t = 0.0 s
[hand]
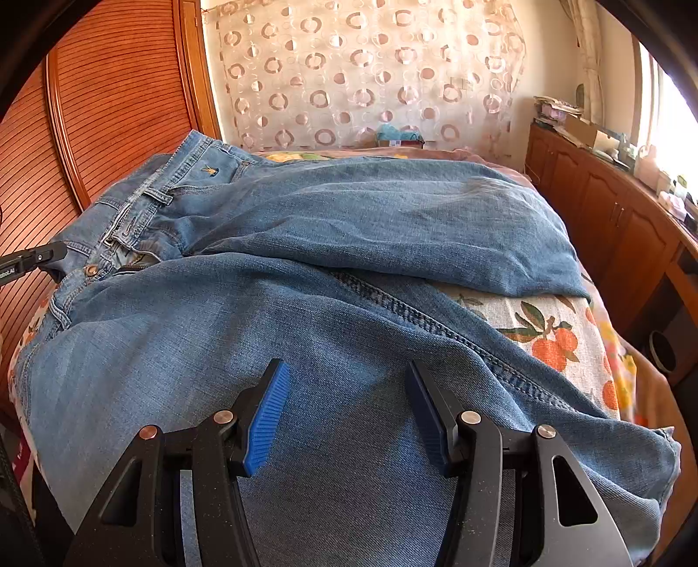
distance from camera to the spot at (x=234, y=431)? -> about 7.2 centimetres
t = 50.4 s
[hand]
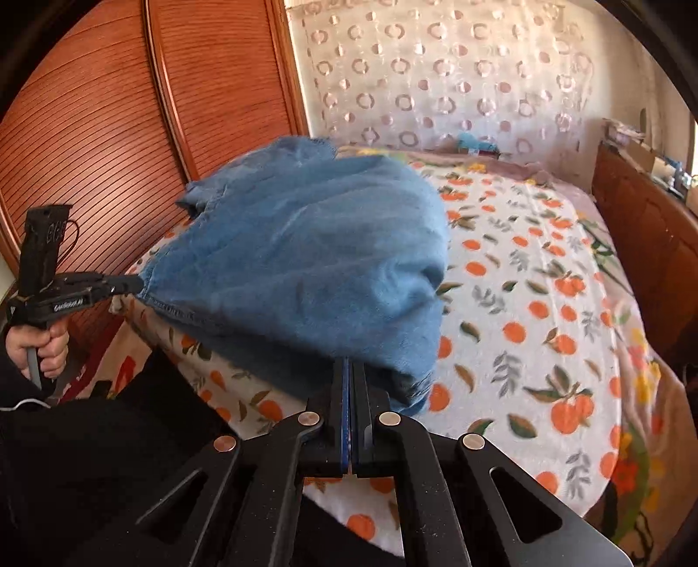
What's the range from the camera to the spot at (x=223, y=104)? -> about 89.0 centimetres
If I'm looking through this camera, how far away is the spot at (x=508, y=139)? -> about 161.8 centimetres
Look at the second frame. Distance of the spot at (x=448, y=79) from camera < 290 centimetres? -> yes
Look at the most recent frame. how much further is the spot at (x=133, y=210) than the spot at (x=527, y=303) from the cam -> about 49.2 centimetres
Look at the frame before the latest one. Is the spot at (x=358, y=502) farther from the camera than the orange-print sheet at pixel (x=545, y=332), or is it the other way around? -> the orange-print sheet at pixel (x=545, y=332)
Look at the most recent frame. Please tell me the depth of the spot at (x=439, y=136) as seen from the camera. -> about 186.7 centimetres
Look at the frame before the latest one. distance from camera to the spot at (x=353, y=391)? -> about 11.8 centimetres
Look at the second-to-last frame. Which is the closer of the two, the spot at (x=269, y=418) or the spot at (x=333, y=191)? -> the spot at (x=269, y=418)
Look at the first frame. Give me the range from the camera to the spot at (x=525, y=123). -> about 136.0 centimetres
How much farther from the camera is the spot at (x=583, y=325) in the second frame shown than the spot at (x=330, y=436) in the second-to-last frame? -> 7.7 centimetres
